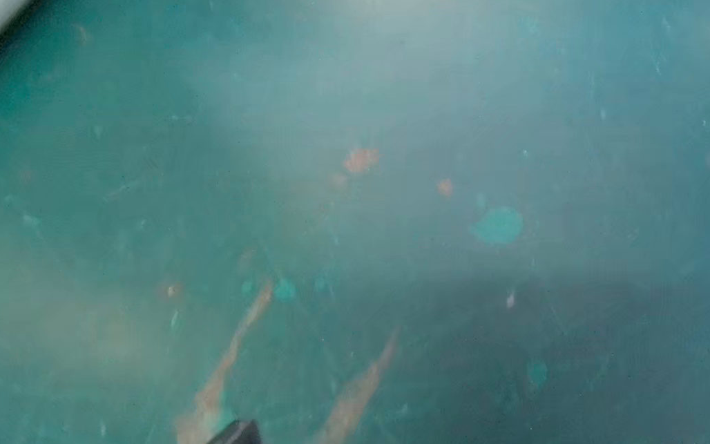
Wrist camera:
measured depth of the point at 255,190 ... 21 centimeters
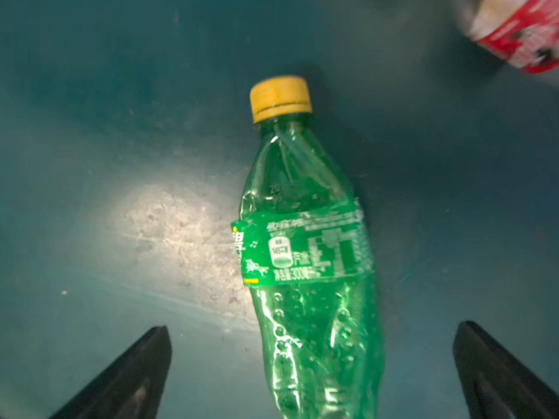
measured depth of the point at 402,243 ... 17 centimeters
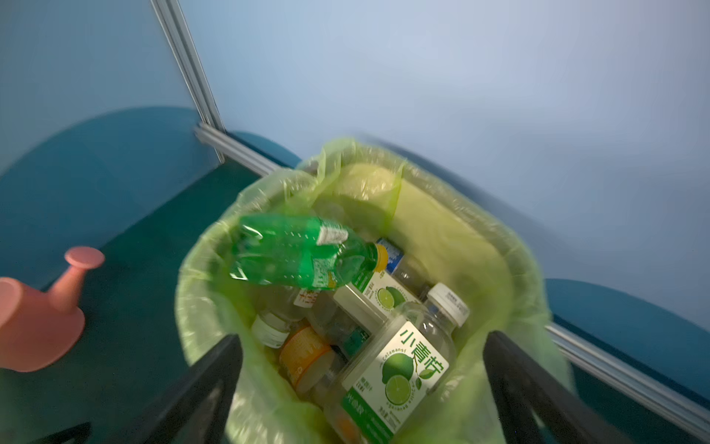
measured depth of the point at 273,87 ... 46 centimeters
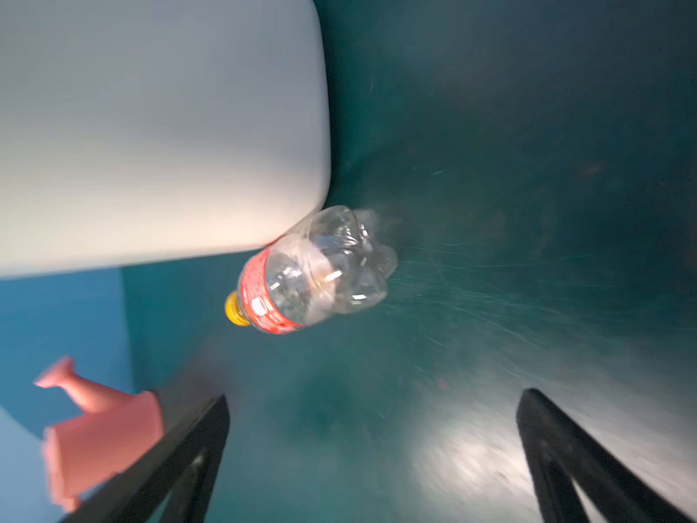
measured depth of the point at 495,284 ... 16 centimeters
